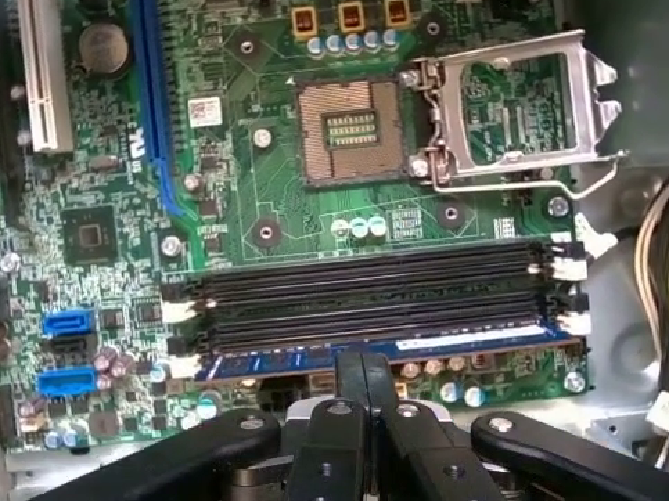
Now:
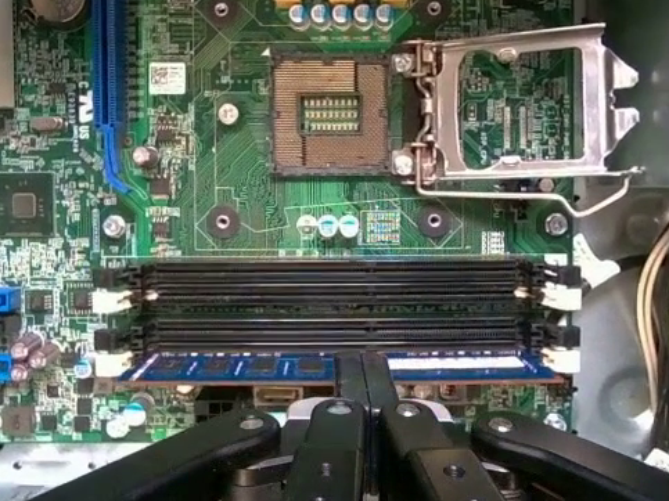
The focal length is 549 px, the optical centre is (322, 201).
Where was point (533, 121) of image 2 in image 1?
[529, 118]
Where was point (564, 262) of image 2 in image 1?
[568, 238]
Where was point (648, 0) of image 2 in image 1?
[618, 8]
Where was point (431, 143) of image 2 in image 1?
[442, 146]
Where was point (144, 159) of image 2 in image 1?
[194, 185]
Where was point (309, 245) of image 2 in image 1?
[344, 246]
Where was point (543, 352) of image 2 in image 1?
[558, 318]
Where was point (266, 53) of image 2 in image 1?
[290, 81]
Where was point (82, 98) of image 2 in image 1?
[132, 137]
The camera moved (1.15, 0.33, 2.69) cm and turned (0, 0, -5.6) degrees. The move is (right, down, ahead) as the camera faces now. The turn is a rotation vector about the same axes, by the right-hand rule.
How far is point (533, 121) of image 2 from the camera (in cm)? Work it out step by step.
In image 1: (529, 118)
Lens distortion: small
Without the rotation = (529, 118) rotated by (0, 0, 5.6) degrees = (536, 139)
Disparity in y = 139 - 121 = 18 px
Pixels from centre = 139 - 201 = -62 px
Depth = (focal length · move down - pixels from centre · move ahead) / disparity = (549 · 0.33 - (-62) · 2.69) / 18 = (181.17 - (-166.78)) / 18 = 347.95 / 18 = 19.3 cm
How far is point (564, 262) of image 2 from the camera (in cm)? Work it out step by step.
In image 1: (568, 238)
Lens distortion: small
Without the rotation = (568, 238) rotated by (0, 0, 5.6) degrees = (563, 262)
Disparity in x = 563 - 564 = -1 px, too small to triangulate
Depth ≈ 19.3 cm
